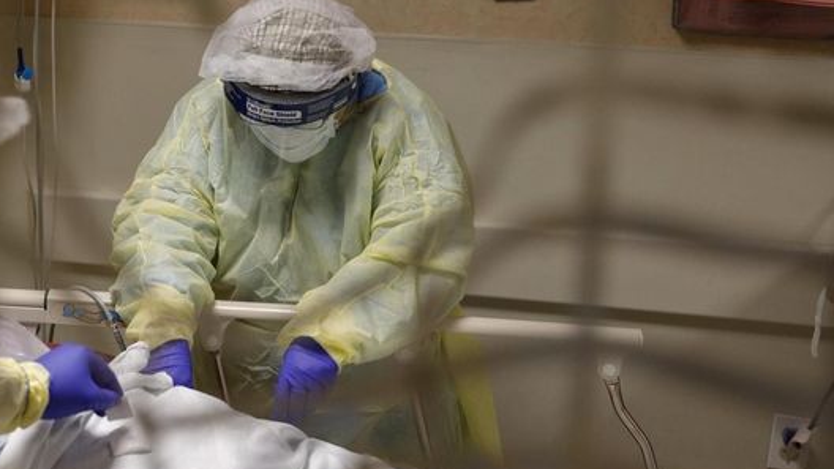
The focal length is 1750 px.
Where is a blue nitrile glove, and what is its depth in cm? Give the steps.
Position in the image: (302, 379)
Edges: (286, 422), (318, 343)
Apparent size = sqrt((318 - 286)**2 + (422 - 343)**2) = 85 px
Actual size ~ 12.0 cm
Distance = focal length * actual size / apparent size = 1750 * 12.0 / 85 = 247.1 cm
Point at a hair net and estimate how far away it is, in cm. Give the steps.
Position in the image: (289, 41)
Edges: (207, 48), (373, 37)
Apparent size = sqrt((373 - 207)**2 + (48 - 37)**2) = 166 px
Actual size ~ 26.0 cm
Distance = focal length * actual size / apparent size = 1750 * 26.0 / 166 = 274.1 cm
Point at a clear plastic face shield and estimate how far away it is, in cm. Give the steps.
Position in the image: (299, 114)
Edges: (245, 120), (381, 92)
Apparent size = sqrt((381 - 245)**2 + (120 - 92)**2) = 139 px
Actual size ~ 23.4 cm
Distance = focal length * actual size / apparent size = 1750 * 23.4 / 139 = 294.6 cm
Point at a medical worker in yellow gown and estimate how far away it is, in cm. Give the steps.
Position in the image: (305, 231)
Edges: (239, 8), (386, 458)
Apparent size = sqrt((386 - 239)**2 + (458 - 8)**2) = 473 px
Actual size ~ 78.3 cm
Distance = focal length * actual size / apparent size = 1750 * 78.3 / 473 = 289.7 cm
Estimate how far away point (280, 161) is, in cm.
303.5
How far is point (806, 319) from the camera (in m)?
1.857
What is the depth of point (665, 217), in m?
1.716
